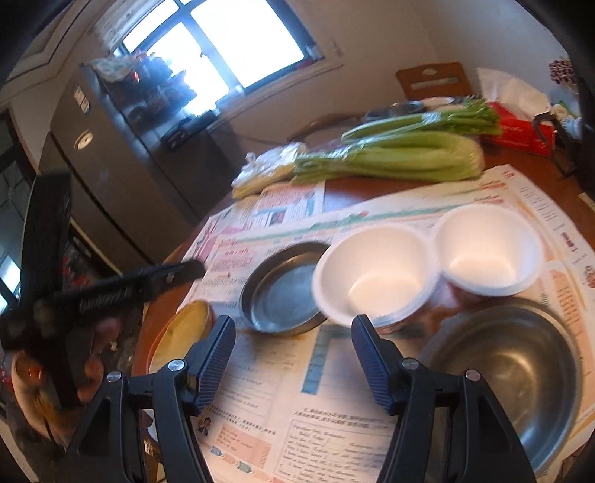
Is the yellow scalloped plate at 186,327 further back in the scene than the larger bowl at 376,275?
yes

Tell me the distance between the spot at 118,181 and the yellow scalloped plate at 186,327.
approx. 38 in

From where the camera sits, does the shallow steel plate at 283,294 lie nearer than the smaller bowl at 487,248?
no

